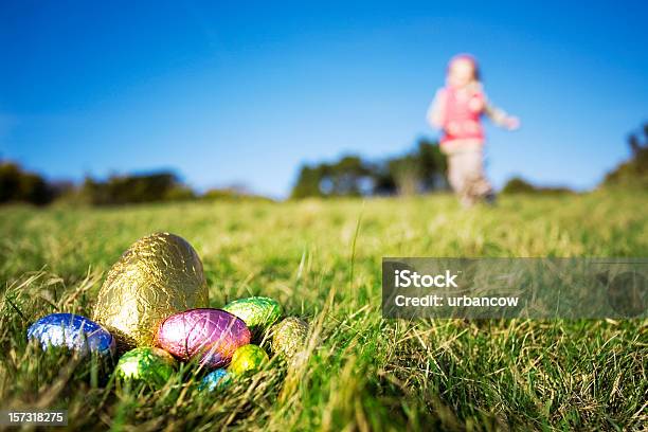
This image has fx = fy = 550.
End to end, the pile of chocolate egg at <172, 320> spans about 224 mm.
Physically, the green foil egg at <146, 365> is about 42 mm in length.
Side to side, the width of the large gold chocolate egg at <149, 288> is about 67 mm.
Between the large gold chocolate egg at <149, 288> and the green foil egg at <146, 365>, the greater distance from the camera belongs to the large gold chocolate egg.
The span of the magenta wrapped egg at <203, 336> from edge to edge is 43 mm.
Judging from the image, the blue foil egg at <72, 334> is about 64 mm long.
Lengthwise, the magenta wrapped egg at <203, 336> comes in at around 74 mm.
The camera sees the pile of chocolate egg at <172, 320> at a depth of 440 mm.
